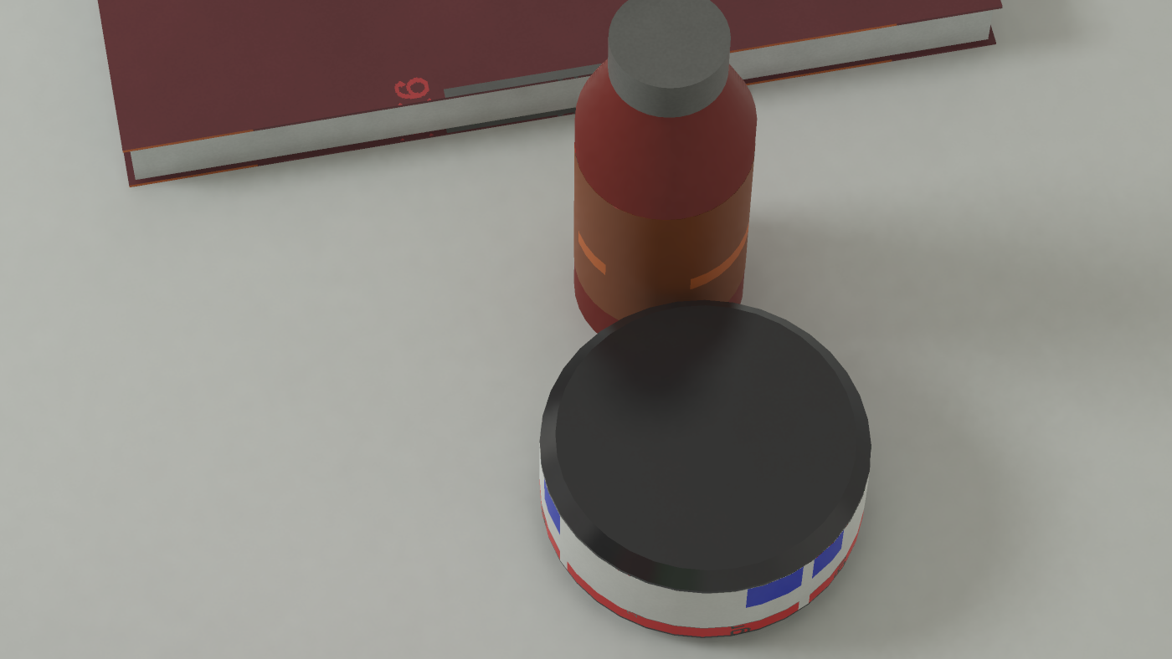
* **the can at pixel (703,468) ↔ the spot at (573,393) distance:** 4.0 cm
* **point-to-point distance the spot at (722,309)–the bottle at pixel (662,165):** 5.8 cm
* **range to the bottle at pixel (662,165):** 92.7 cm
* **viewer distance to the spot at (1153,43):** 105.6 cm
